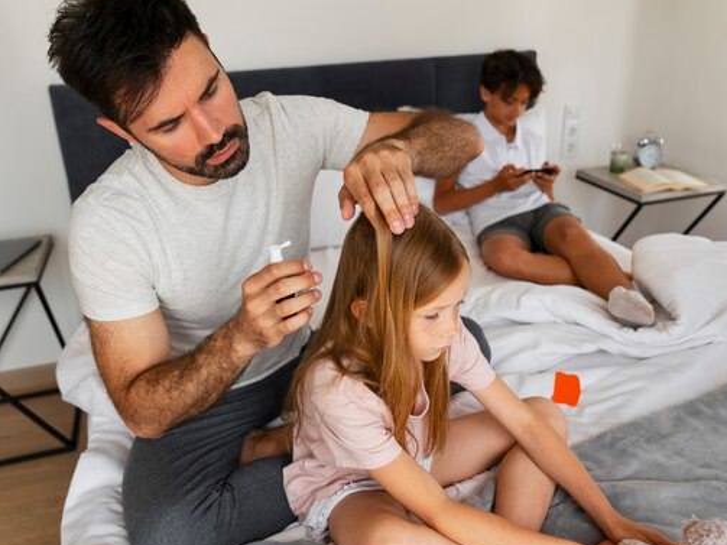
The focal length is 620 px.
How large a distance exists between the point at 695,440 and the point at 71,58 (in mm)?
1244

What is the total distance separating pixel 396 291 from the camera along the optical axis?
36.7 inches

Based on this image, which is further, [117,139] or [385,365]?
[117,139]

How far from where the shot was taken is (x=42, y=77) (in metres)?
1.87

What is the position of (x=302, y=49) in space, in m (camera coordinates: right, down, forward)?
(-0.20, -0.75, 2.09)

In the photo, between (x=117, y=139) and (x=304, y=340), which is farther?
(x=117, y=139)

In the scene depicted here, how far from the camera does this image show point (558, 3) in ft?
7.81

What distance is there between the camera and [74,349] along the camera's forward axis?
156 centimetres

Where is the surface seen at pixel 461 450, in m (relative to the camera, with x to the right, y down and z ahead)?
(0.18, 0.32, 1.13)

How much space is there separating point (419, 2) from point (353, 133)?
111cm

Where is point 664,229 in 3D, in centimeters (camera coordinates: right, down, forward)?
(133, -19, 276)

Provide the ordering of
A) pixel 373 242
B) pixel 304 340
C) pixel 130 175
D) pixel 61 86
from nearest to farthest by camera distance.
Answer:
pixel 373 242 → pixel 130 175 → pixel 304 340 → pixel 61 86

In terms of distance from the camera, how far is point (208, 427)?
1.18 meters

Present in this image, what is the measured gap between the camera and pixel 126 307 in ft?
3.42

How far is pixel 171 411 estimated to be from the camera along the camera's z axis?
1.03m

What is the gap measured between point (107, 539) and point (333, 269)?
100 cm

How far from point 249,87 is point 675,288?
1.38m

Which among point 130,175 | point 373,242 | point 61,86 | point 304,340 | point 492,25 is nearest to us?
point 373,242

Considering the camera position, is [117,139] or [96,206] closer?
[96,206]

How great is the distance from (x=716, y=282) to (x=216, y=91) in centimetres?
125

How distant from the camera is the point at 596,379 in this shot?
137 cm

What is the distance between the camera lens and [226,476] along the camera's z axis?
112cm

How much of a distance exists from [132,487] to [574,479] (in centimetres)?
76
